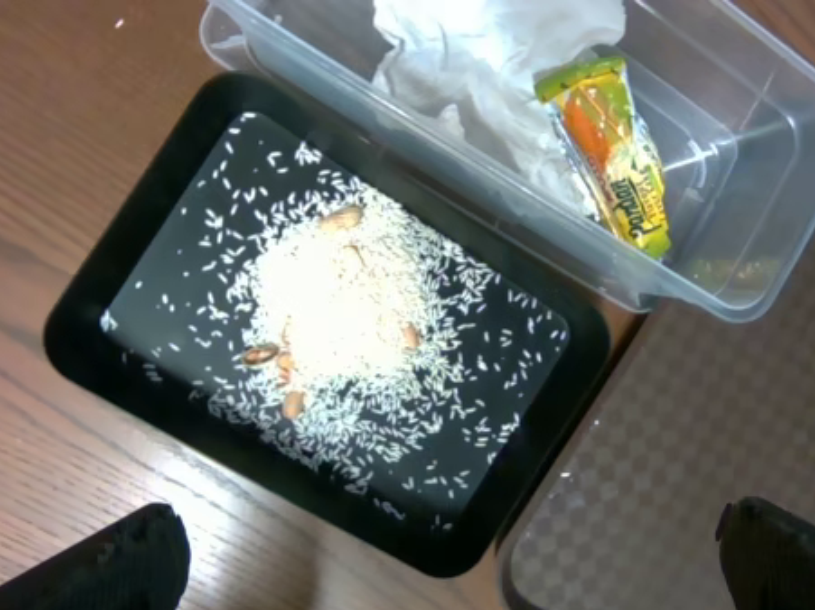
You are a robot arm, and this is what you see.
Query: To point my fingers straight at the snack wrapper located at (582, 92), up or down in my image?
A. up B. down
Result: A
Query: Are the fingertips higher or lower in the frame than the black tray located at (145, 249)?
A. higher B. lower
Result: B
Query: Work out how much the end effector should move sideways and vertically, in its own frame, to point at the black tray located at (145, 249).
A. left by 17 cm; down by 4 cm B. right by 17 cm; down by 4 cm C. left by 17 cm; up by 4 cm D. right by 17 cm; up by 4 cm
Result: A
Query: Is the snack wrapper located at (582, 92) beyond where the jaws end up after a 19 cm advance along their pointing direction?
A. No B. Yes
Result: B
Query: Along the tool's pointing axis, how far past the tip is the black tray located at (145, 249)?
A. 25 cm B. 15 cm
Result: A
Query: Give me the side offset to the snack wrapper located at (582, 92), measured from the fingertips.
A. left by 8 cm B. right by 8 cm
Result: B
